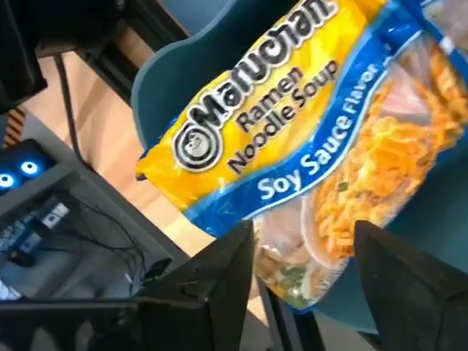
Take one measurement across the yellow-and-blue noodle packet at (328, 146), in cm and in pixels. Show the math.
True span ≈ 10.2 cm
Edges: (237, 63), (399, 210)
Span in the image = √((399 - 237)² + (210 - 63)²) = 219 px
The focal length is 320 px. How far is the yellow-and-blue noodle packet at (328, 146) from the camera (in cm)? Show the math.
Distance = focal length × true span / span in the image = 320 × 10.2 / 219 = 14.9 cm
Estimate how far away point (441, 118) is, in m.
0.149
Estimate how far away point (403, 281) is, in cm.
7.3
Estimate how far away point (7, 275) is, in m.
1.828
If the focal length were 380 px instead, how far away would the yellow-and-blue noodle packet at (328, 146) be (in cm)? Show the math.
Distance = focal length × true span / span in the image = 380 × 10.2 / 219 = 17.7 cm
